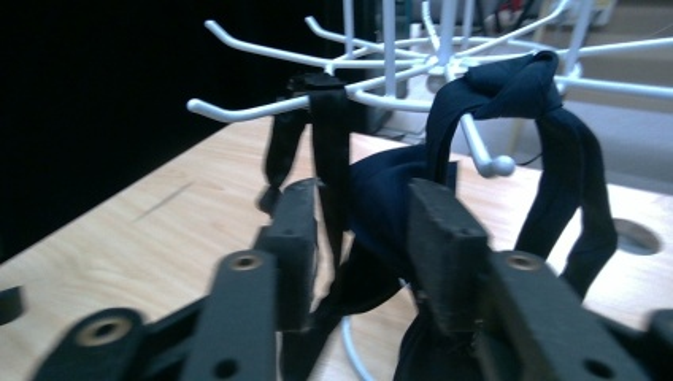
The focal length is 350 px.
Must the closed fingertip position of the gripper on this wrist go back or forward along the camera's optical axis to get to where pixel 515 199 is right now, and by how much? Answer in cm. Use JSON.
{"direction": "forward", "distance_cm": 26.4}

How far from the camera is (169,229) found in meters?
0.38

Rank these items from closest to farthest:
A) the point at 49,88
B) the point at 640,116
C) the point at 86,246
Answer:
the point at 86,246 < the point at 49,88 < the point at 640,116

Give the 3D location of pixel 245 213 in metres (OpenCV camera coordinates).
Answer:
(-0.102, 0.025, 0.395)

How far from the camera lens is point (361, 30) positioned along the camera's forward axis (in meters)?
1.32

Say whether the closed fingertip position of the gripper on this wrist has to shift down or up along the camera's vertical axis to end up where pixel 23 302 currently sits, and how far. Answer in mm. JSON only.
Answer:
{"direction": "down", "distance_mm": 72}

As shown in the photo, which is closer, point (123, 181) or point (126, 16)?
point (126, 16)

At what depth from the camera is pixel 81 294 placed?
32.0cm

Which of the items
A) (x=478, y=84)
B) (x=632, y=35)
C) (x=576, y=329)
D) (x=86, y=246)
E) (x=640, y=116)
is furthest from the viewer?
(x=640, y=116)

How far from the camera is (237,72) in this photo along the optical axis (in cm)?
138.9

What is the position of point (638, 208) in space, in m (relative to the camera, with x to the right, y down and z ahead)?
(0.312, 0.018, 0.350)

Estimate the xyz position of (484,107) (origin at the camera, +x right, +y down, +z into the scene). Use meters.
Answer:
(0.041, -0.023, 0.094)

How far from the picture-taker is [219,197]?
1.386 feet

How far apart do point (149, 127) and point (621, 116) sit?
2.19 meters

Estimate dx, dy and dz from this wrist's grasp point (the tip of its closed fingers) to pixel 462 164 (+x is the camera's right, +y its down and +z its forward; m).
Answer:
(0.153, -0.042, 0.325)

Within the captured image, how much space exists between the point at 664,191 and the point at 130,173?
6.283ft

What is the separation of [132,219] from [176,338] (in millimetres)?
396

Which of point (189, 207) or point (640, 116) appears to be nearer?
point (189, 207)

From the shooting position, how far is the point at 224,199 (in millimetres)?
420

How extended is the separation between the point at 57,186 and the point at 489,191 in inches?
41.68

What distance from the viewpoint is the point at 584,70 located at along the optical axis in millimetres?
1167

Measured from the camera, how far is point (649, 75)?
1.09 m

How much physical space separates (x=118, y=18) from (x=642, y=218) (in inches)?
47.72

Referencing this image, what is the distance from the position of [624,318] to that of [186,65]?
1.29 meters

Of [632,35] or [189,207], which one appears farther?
[632,35]

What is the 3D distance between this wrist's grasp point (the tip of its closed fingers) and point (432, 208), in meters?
0.03

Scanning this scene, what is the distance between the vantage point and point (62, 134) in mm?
898
